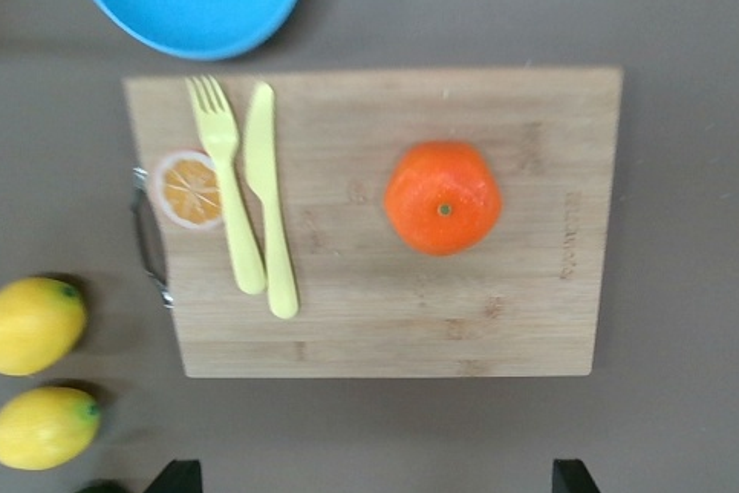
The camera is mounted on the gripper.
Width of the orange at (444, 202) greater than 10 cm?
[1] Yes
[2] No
2
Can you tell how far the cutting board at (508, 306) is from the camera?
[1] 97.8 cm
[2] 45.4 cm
2
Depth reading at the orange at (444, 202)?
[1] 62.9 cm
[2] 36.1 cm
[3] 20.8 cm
2
